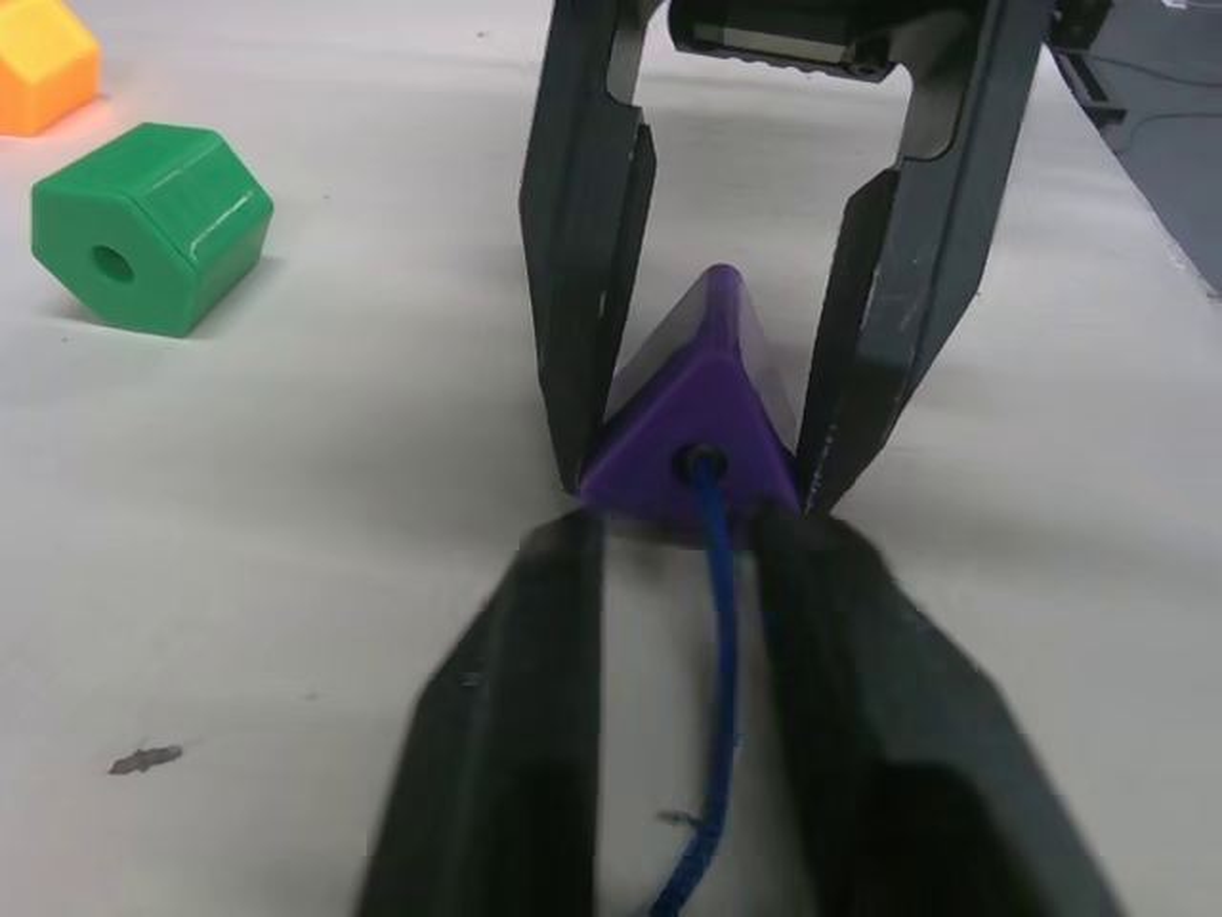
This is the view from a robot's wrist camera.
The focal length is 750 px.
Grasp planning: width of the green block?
4.0 cm
